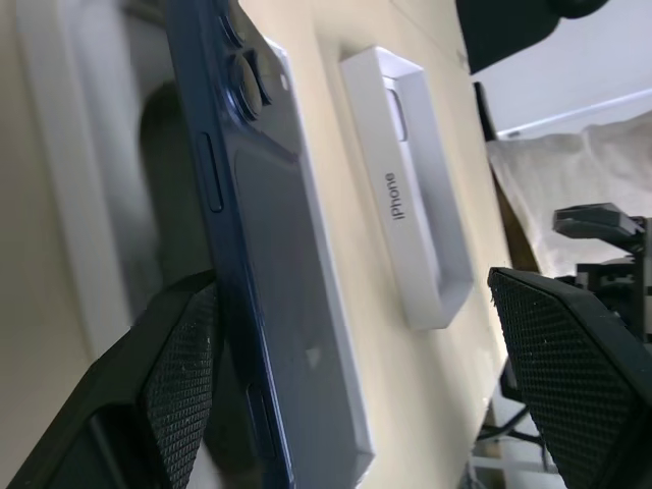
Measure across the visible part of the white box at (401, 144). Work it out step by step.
Physical size: about 18.1 cm
Opposite edges: (377, 47), (447, 325)
Apparent size = sqrt((447 - 377)^2 + (325 - 47)^2) = 287 px
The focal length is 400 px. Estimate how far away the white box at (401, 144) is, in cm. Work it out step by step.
Depth = focal length * physical size / apparent size = 400 * 18.1 / 287 = 25.2 cm
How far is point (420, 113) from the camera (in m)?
0.315
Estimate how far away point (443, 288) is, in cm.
31.2
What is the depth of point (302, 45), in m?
0.200
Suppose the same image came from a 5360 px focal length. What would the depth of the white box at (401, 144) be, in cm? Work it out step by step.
Depth = focal length * physical size / apparent size = 5360 * 18.1 / 287 = 338.0 cm
